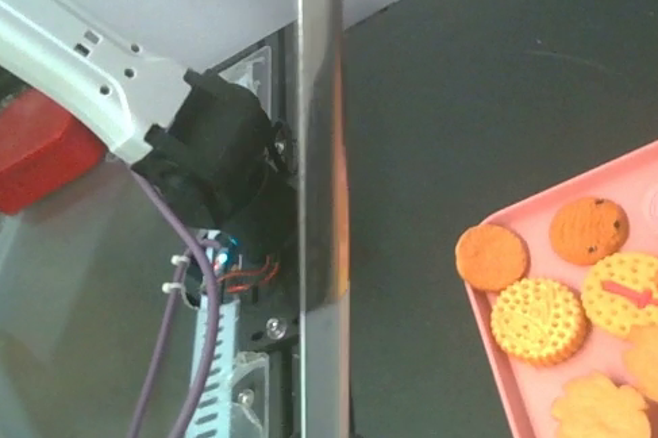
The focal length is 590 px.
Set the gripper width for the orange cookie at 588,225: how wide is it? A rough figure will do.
4 cm
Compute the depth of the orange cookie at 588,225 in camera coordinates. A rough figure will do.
33 cm
